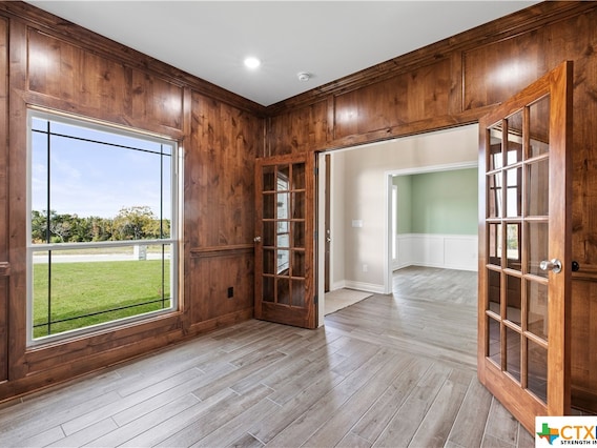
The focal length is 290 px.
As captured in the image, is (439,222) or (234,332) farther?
(439,222)

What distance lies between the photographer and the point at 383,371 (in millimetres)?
2443

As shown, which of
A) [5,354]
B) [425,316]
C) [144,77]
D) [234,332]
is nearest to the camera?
[5,354]

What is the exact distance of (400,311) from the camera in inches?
160

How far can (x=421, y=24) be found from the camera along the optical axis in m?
2.25

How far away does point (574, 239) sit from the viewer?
6.49ft

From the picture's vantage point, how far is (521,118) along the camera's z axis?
1881mm

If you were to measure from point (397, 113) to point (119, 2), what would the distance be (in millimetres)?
2360

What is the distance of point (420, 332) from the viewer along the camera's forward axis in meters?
3.29

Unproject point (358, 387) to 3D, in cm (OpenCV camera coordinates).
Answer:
(45, 122, 220)

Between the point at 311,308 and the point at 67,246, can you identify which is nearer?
the point at 67,246

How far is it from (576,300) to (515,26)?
1950mm

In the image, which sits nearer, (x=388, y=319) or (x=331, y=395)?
(x=331, y=395)

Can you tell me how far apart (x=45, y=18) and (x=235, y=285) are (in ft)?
9.57

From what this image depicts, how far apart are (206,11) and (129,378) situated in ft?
9.24

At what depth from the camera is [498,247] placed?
210cm

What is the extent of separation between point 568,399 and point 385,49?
268 cm

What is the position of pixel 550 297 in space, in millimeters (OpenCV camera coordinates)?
(1326, 387, 1583)

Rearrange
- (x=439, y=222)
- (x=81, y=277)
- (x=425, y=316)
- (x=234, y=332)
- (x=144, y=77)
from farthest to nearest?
(x=439, y=222) > (x=81, y=277) > (x=425, y=316) > (x=234, y=332) > (x=144, y=77)

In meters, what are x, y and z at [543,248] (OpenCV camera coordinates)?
(1.43, 0.14, 1.75)

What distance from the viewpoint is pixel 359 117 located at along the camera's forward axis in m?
3.05

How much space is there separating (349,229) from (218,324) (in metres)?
3.04

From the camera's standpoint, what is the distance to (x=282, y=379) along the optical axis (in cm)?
229
